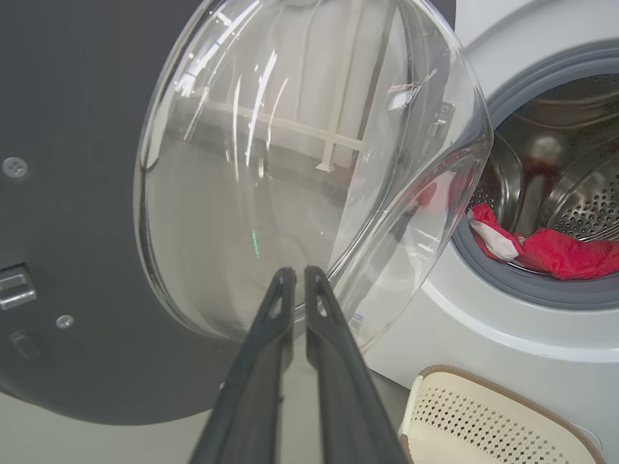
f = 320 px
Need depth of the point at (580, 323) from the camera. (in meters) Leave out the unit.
0.43
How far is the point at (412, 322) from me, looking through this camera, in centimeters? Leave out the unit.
56
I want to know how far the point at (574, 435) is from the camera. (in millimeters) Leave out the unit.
448
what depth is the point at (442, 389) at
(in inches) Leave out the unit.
21
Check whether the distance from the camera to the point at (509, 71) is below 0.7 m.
Yes
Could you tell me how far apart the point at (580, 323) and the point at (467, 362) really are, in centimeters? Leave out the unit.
17
